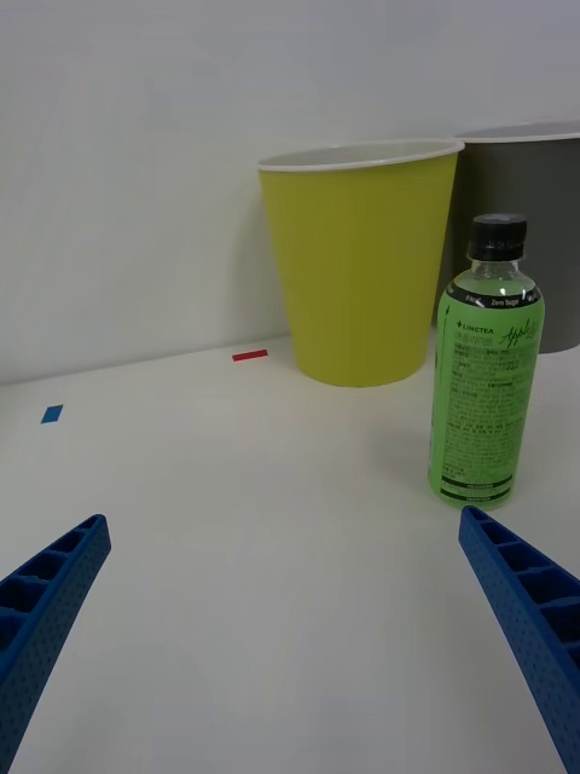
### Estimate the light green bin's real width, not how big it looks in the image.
168 mm

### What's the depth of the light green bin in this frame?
442 mm

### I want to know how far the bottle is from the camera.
294 mm

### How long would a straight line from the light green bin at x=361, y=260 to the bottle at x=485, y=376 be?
194 mm

